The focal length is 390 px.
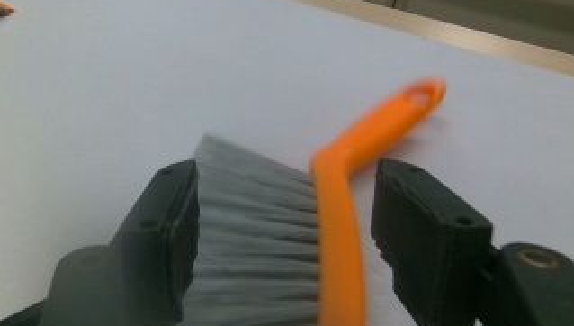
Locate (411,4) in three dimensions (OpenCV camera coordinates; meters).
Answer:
(0.413, -0.531, 1.351)

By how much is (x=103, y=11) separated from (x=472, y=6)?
128.2 centimetres

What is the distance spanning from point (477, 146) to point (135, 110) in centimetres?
20.2

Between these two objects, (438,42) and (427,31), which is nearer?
(438,42)

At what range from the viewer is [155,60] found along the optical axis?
0.870 ft

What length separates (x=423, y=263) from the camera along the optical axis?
7.8 centimetres

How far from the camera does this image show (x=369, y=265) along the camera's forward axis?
0.17m

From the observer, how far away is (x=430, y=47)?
0.33 metres

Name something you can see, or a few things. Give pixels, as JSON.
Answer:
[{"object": "orange-handled brush", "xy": [342, 220]}]

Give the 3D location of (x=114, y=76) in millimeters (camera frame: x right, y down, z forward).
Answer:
(-112, -56, 245)

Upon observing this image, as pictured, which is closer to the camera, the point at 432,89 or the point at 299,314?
the point at 299,314

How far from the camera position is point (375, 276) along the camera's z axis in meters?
0.17

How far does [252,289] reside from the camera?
146 millimetres

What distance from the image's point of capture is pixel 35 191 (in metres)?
0.17

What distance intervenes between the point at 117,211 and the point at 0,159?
7.1 centimetres

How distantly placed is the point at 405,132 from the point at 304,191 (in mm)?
82

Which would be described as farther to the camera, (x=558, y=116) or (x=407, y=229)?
(x=558, y=116)

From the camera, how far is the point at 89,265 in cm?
6.2
